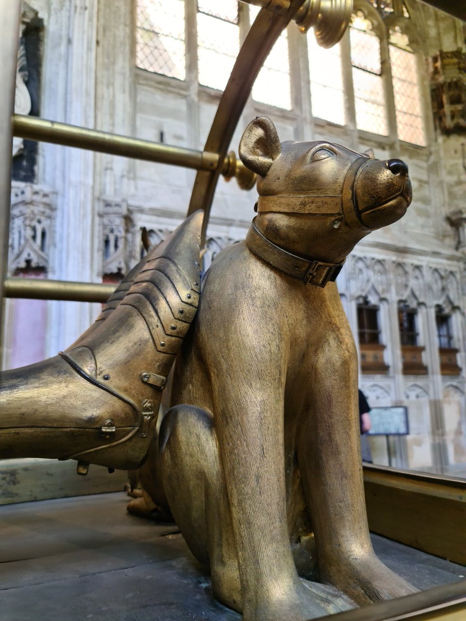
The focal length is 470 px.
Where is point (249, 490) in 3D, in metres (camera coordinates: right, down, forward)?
(0.02, 0.21, 0.55)

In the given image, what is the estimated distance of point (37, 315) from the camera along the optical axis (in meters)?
2.81

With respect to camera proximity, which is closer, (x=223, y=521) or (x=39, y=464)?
(x=223, y=521)

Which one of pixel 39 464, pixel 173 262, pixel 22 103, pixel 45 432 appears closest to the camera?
pixel 45 432

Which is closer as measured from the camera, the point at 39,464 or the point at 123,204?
the point at 39,464

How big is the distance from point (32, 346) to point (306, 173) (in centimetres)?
253

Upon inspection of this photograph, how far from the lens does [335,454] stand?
638 millimetres

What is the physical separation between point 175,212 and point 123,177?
0.43 meters

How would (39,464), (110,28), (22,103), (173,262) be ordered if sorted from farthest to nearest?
(110,28) → (22,103) → (39,464) → (173,262)

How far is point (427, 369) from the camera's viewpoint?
14.4 feet

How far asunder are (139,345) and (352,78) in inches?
190

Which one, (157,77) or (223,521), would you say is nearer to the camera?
(223,521)

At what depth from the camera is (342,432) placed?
64cm

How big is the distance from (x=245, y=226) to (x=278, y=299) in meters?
3.17

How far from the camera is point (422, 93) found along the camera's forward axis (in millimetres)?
5035

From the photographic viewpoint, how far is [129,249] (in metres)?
3.22

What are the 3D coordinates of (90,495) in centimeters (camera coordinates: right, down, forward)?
(-39, 51, 129)

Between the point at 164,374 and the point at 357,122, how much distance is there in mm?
4685

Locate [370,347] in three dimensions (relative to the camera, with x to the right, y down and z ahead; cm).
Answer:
(123, 33, 421)

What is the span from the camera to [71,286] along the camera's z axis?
100 centimetres

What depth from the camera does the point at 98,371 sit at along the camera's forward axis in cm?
60

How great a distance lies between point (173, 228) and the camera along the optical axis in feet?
11.5

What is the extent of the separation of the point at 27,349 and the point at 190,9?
9.81ft
